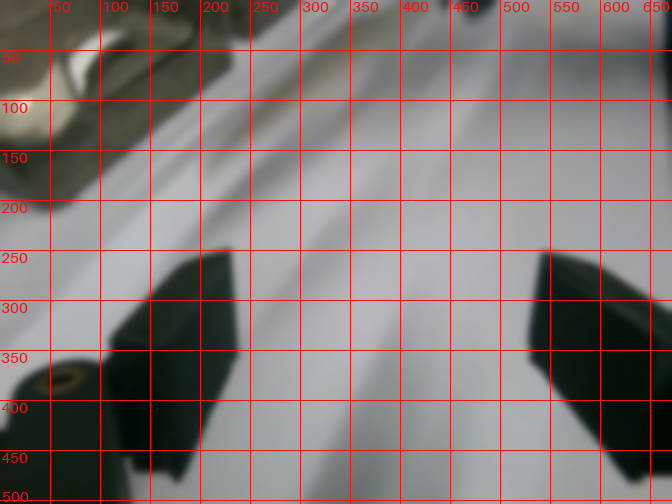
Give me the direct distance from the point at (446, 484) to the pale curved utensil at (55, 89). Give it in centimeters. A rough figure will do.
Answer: Roughly 20 cm.
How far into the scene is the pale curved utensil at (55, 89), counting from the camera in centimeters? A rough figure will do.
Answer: Roughly 18 cm.
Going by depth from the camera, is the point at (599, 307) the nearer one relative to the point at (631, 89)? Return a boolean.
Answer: True
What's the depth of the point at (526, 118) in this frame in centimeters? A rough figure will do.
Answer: Roughly 27 cm.
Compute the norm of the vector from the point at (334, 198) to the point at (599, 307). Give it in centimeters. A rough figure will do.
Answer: Roughly 16 cm.
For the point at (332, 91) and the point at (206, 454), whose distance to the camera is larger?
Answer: The point at (332, 91).
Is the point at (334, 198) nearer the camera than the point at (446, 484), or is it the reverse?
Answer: The point at (446, 484).
